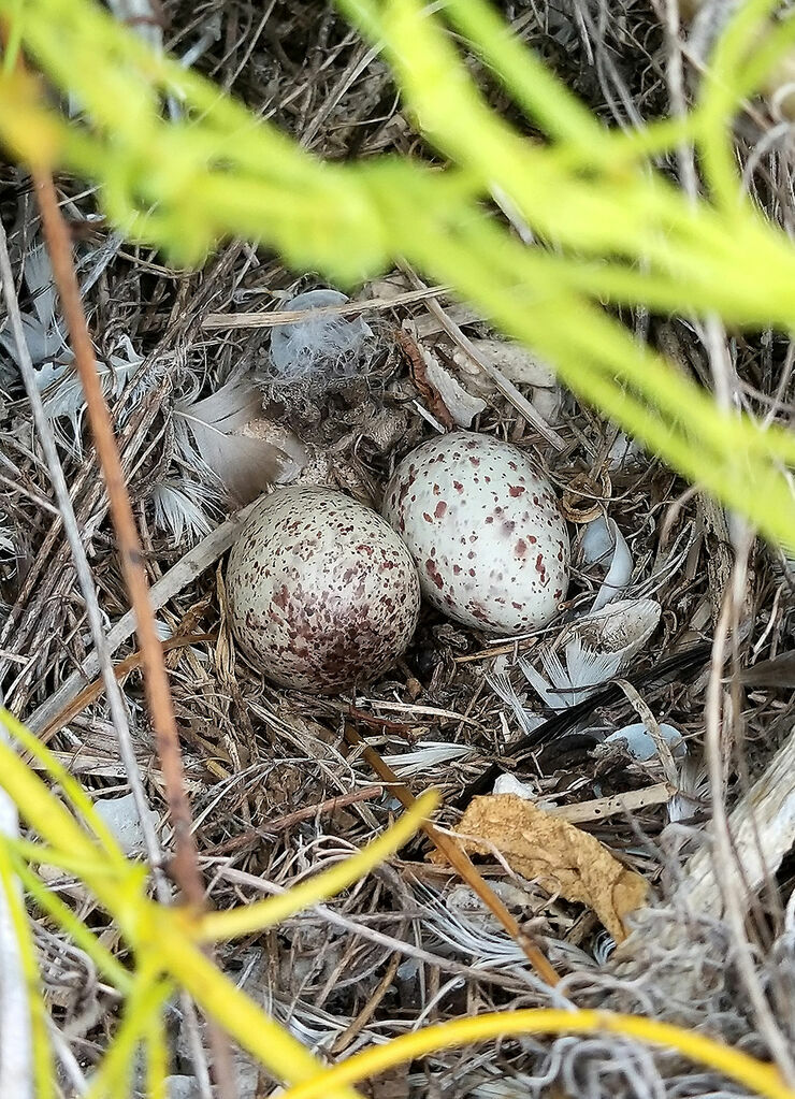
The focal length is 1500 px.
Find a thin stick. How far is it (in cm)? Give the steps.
Pixel: (127, 543)
Edges: (39, 170), (198, 906)
Span in pixels = √((198 − 39)² + (906 − 170)²) = 753 px
Actual span ≈ 6.1 cm
Depth = focal length × actual span / span in pixels = 1500 × 6.1 / 753 = 12.2 cm
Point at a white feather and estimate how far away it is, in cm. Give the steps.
Pixel: (223, 440)
Edges: (193, 391), (258, 494)
Span in pixels = √((258 − 193)² + (494 − 391)²) = 122 px
Actual span ≈ 1.5 cm
Depth = focal length × actual span / span in pixels = 1500 × 1.5 / 122 = 18.4 cm
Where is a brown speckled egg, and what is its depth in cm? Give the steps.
Pixel: (480, 532)
Edges: (425, 444), (540, 624)
Span in pixels = √((540 − 425)² + (624 − 444)²) = 214 px
Actual span ≈ 2.5 cm
Depth = focal length × actual span / span in pixels = 1500 × 2.5 / 214 = 17.5 cm
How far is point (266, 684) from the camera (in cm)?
18.2
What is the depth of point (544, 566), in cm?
17.5
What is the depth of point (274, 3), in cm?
17.2
